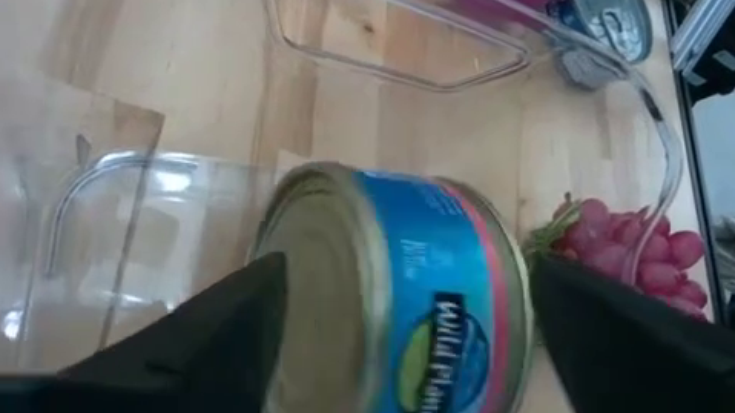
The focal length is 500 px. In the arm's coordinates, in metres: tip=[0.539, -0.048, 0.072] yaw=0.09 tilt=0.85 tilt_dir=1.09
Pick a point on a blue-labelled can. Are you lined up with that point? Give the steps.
Blue-labelled can: pixel (401, 315)
Going straight down, the gripper lands at: (413, 269)
Offset right in the picture: about -0.007 m
Offset up in the picture: about -0.010 m
Picture right, in the arm's axes = (cos(yaw), sin(yaw)) = (cos(0.09), sin(0.09)) = (0.996, 0.090)
Picture up, in the arm's axes = (-sin(yaw), cos(yaw)) = (-0.090, 0.996)
Move = offset right * picture right + offset up * picture up = -0.007 * (0.996, 0.090) + (-0.010) * (-0.090, 0.996) = (-0.006, -0.011) m
Target = tip + move = (0.539, -0.048) + (-0.006, -0.011) = (0.533, -0.059) m
Distance to move = sqrt((-0.006)^2 + (-0.011)^2) = 0.013 m
Lined up (within 0.02 m)? 0.013 < 0.02, so yes
